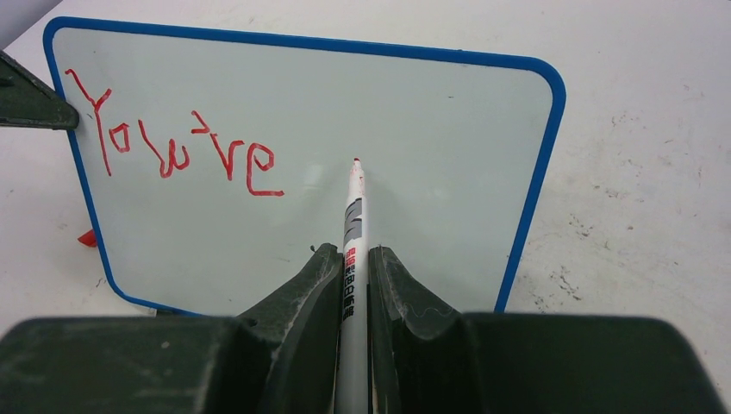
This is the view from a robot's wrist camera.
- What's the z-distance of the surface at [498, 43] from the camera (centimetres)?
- 44.1 cm.
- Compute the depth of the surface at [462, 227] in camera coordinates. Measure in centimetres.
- 21.6 cm.
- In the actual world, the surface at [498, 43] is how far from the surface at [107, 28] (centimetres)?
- 39.4 cm.
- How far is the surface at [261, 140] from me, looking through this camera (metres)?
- 0.224 m.
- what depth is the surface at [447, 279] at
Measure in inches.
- 9.2 in.
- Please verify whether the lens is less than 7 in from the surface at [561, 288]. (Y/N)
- N.
